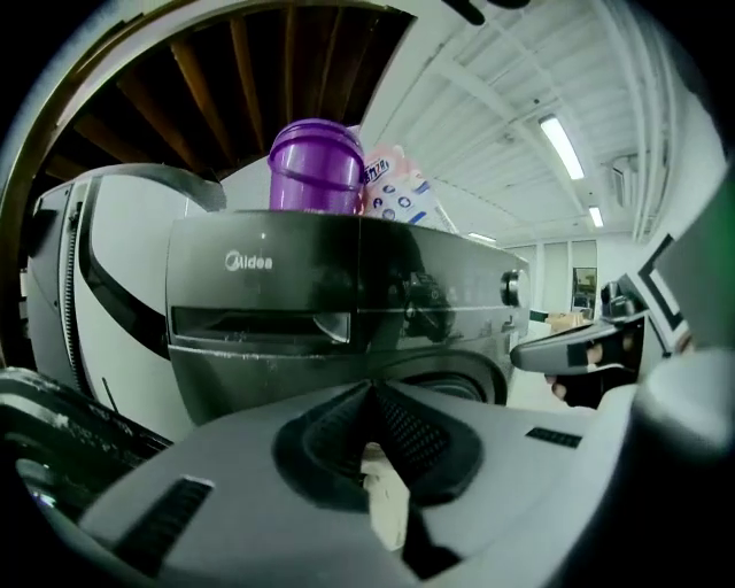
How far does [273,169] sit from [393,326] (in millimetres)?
274

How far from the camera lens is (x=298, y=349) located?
14.6 centimetres

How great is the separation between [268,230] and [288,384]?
0.143 m

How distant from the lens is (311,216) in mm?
145

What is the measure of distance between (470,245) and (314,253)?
0.191 metres

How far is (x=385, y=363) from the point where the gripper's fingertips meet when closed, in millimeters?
65

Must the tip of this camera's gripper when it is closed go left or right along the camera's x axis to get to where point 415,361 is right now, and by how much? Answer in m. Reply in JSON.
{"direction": "right", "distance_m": 0.045}

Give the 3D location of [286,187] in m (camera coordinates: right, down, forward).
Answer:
(-0.110, -0.146, 0.199)

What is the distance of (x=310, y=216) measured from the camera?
144mm

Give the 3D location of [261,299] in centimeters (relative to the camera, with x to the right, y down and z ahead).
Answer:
(-9.2, 0.3, 13.6)

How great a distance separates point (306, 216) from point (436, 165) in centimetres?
287.6

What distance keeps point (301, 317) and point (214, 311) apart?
0.083m

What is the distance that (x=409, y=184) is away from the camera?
0.279m

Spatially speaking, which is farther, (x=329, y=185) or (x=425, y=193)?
(x=425, y=193)

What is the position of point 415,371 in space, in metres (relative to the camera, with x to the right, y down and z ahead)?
(0.055, 0.088, 0.188)

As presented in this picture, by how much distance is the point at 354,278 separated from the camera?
0.512 feet

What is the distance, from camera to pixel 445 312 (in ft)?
0.613

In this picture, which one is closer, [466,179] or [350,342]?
[350,342]

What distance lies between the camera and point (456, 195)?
2755 mm

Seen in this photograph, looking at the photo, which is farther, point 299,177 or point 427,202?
point 427,202

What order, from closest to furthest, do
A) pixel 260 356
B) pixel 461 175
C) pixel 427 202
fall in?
pixel 260 356
pixel 427 202
pixel 461 175

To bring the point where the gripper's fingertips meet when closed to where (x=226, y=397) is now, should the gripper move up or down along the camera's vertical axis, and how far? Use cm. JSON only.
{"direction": "down", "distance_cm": 4.8}

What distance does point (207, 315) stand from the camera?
124 millimetres

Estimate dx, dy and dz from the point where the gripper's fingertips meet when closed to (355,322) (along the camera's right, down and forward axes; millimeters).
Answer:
(-19, -29, 48)

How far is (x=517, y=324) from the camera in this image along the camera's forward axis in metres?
0.253

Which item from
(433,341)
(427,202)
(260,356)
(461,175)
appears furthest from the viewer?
(461,175)

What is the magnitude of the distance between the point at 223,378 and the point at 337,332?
123 mm
